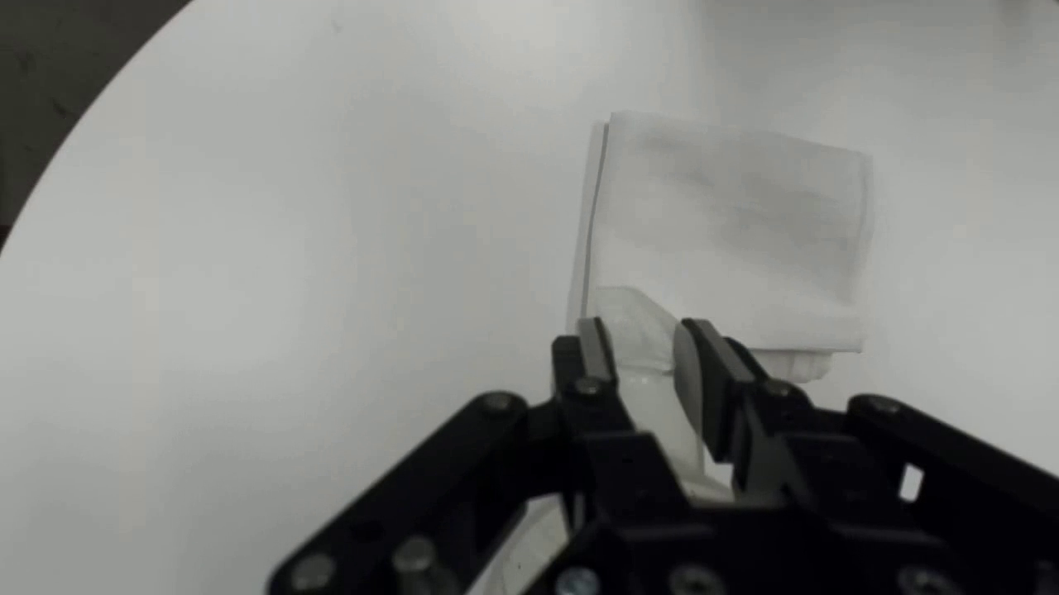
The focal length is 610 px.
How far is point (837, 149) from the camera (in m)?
0.396
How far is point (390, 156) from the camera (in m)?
0.385
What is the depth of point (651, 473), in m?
0.095
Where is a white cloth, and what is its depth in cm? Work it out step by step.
Pixel: (733, 209)
Opposite edges: (591, 228), (861, 268)
Span in pixels = sqrt((861 - 591)^2 + (268 - 228)^2) = 273 px
Physical span ≈ 17.5 cm
Depth = focal length * physical span / span in pixels = 610 * 17.5 / 273 = 39.1 cm
